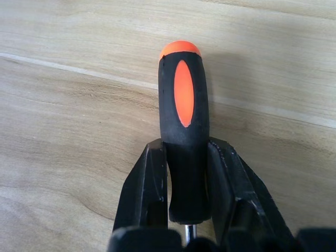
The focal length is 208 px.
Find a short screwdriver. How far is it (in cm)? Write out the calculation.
Position in the image: (182, 89)
Opposite edges: (164, 142), (207, 140)
Apparent size = √((207 − 164)² + (142 − 140)²) = 43 px
Physical size ≈ 1.9 cm
Distance from the camera = focal length × physical size ÷ apparent size = 208 × 1.9 ÷ 43 = 9.2 cm
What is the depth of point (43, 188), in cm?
11.4
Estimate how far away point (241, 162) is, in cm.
7.6
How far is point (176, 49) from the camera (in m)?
0.098
